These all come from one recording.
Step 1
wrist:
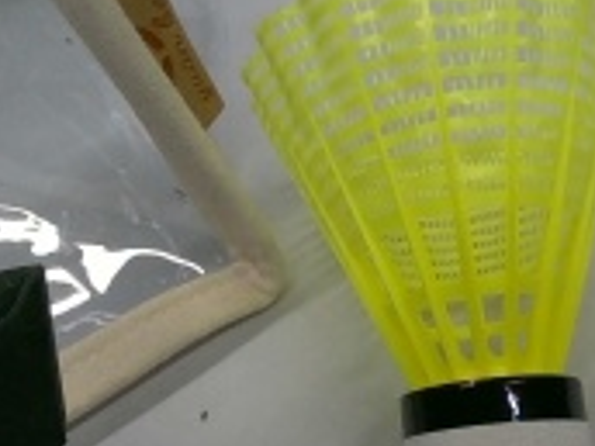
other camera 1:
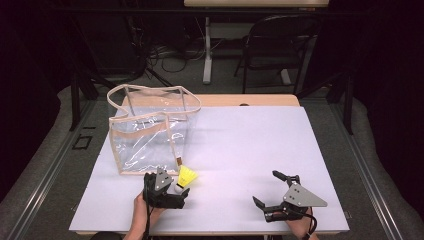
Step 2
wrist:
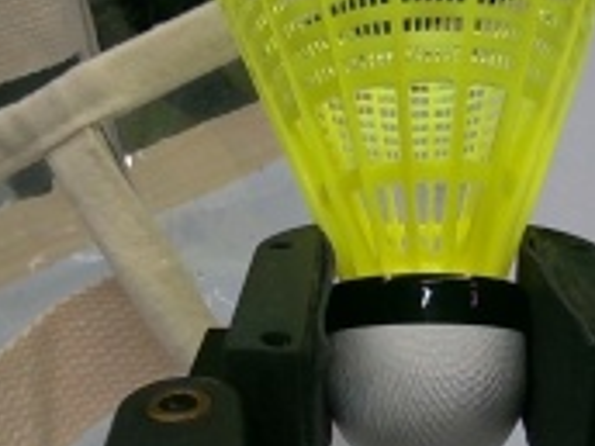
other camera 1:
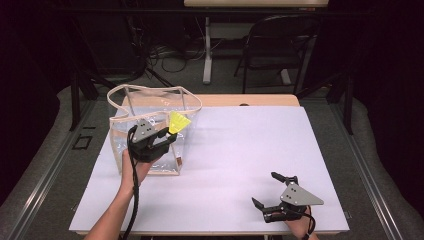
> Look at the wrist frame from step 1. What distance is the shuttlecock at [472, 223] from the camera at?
10.1 cm
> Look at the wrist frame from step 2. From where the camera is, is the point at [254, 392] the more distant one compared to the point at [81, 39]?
no
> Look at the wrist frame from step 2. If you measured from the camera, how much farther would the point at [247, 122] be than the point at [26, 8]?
25.5 cm
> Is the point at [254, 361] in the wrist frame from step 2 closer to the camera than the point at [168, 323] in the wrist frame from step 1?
yes
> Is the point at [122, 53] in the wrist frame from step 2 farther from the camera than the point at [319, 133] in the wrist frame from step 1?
yes
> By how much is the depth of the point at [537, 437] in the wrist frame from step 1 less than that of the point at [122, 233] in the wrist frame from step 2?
4.0 cm
